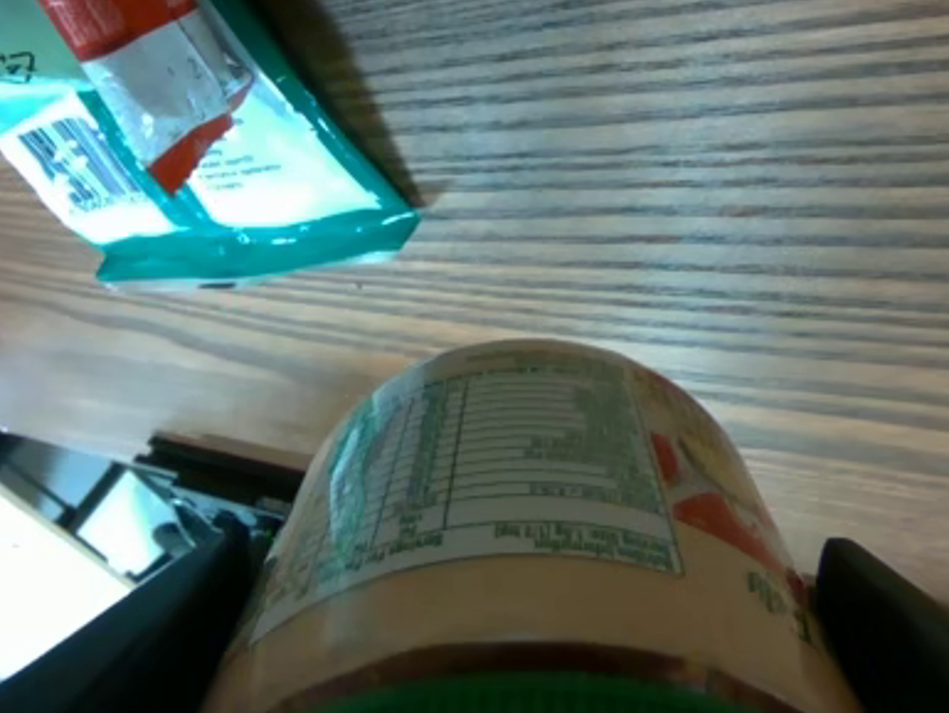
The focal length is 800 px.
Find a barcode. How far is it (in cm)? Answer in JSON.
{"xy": [67, 149], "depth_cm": 23.8}
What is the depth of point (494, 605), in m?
0.065
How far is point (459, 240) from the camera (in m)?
0.221
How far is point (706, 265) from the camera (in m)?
0.190
